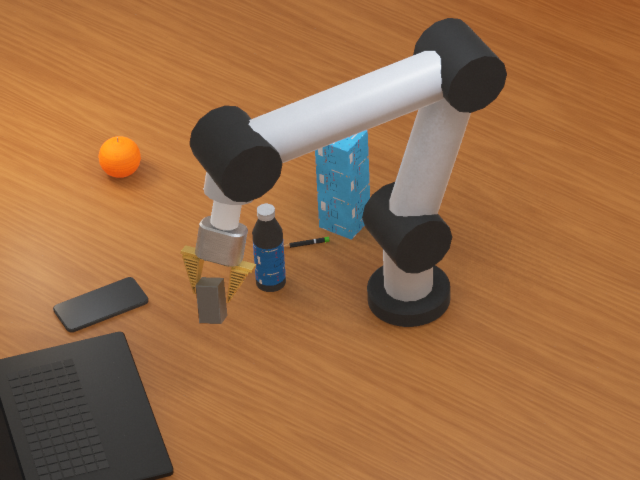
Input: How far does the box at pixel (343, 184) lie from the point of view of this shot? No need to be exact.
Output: 474 cm
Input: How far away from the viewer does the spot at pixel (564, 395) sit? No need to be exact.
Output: 451 cm
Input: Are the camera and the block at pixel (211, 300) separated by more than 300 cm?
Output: Yes
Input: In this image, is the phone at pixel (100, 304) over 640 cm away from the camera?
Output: No
